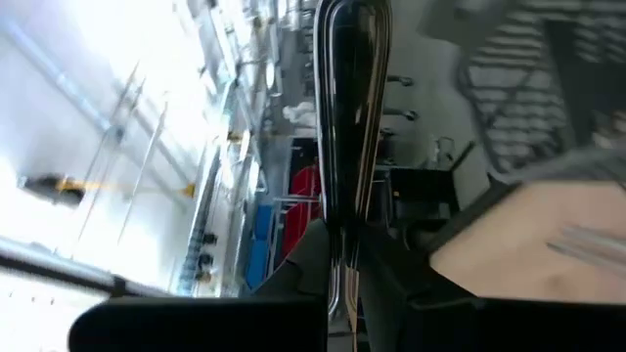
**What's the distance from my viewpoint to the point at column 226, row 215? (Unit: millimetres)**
Approx. 4522 mm

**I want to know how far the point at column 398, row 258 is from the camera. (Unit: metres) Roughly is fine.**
Approx. 0.08 m

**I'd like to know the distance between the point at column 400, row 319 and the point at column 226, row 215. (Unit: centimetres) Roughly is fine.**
Approx. 467 cm

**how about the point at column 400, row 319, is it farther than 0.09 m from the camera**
Nope

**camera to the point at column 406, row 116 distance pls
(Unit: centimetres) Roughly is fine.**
Approx. 383 cm

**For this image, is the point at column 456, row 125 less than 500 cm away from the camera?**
Yep

